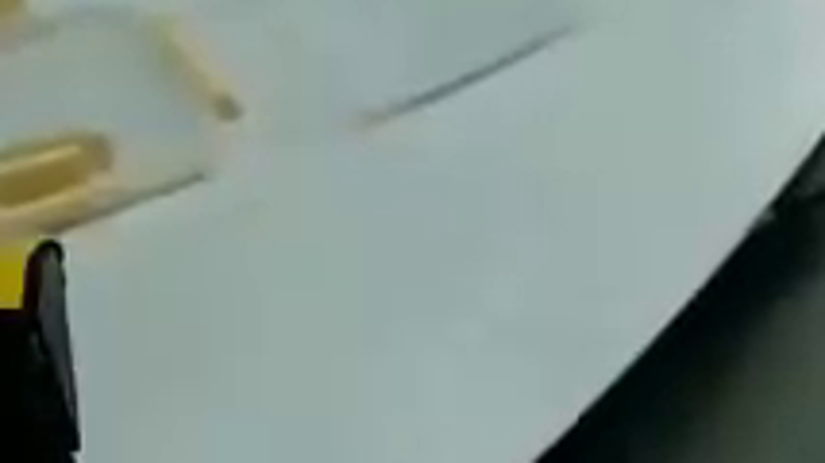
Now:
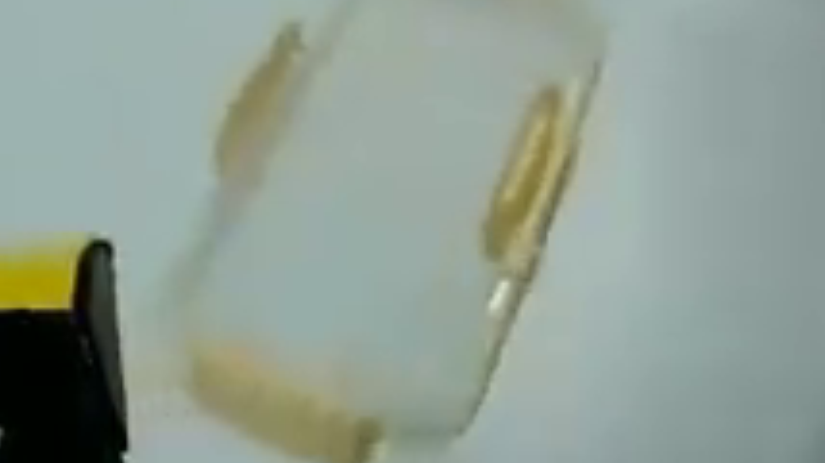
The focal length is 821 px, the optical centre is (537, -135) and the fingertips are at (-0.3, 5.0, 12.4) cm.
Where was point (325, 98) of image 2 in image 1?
[15, 60]
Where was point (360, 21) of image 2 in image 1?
[79, 30]
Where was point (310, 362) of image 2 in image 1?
out of view
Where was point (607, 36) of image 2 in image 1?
[213, 171]
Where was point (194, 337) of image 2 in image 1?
out of view
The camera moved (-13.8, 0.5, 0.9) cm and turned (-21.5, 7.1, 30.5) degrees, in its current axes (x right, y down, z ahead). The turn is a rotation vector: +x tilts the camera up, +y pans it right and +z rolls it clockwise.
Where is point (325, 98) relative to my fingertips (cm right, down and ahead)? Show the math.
In image 1: (15, 60)
Lens distortion: too large to triangulate
Depth ≈ 28.6 cm
Right of the camera ≈ -7.8 cm
Down from the camera ≈ 8.6 cm
From the fingertips = (right, down, depth) - fingertips = (-7.8, 8.6, 28.6) - (-0.3, 5.0, 12.4) = (-7.5, 3.6, 16.2) cm
Would the fingertips close on that exact spot? no
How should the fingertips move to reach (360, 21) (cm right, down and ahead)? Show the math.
In image 1: (79, 30)
Lens distortion: too large to triangulate
Depth ≈ 31.4 cm
Right of the camera ≈ -7.0 cm
Down from the camera ≈ 6.1 cm
From the fingertips = (right, down, depth) - fingertips = (-7.0, 6.1, 31.4) - (-0.3, 5.0, 12.4) = (-6.7, 1.1, 19.0) cm
Would the fingertips close on that exact spot? no
